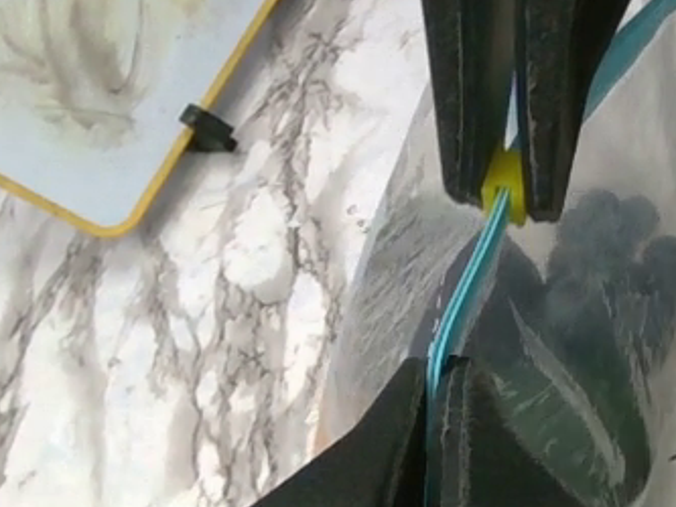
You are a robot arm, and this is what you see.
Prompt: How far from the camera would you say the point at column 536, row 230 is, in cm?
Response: 17.8 cm.

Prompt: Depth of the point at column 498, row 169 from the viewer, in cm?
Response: 15.9 cm.

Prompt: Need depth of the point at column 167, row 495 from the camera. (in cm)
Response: 47.2 cm.

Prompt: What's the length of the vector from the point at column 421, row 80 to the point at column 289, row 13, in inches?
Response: 5.3 in.

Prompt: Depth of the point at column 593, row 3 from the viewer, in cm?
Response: 14.6 cm.

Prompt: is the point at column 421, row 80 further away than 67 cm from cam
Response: No.

